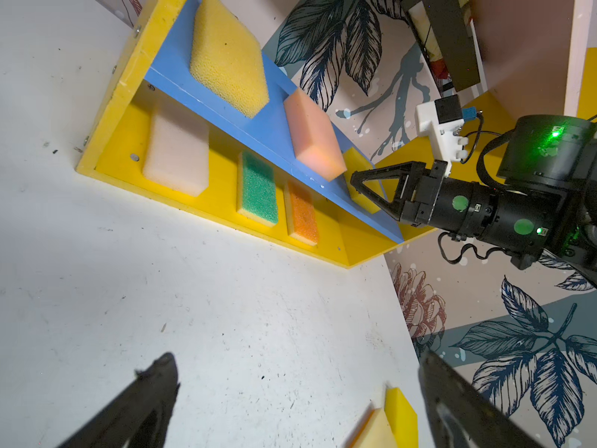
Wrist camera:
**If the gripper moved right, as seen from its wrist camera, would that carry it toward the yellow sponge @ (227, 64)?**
no

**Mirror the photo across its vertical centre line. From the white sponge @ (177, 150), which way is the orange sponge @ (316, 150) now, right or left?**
left

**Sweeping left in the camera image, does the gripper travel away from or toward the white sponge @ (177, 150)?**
toward

